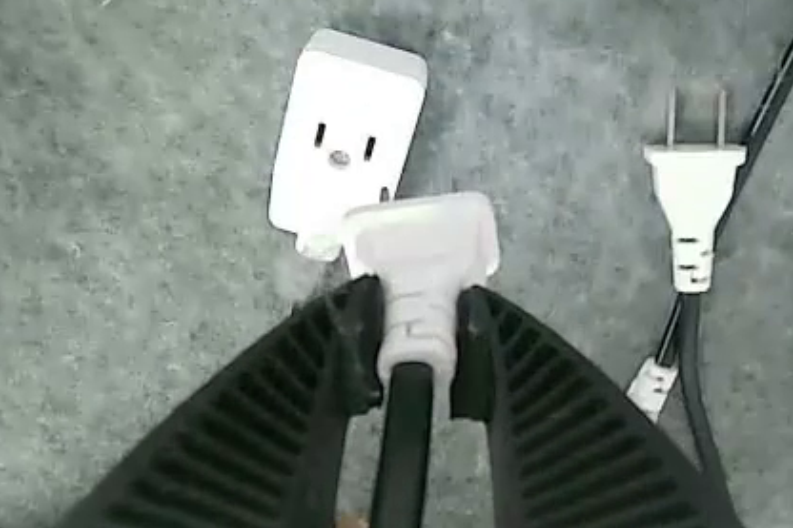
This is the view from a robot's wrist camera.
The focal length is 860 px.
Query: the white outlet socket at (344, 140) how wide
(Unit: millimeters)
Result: 30 mm
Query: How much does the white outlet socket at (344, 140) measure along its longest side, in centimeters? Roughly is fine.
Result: 6 cm
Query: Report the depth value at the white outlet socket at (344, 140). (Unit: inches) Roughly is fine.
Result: 8 in
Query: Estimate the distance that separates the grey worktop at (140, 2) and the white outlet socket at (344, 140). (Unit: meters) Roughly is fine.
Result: 0.06 m
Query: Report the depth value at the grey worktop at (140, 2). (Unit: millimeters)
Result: 213 mm
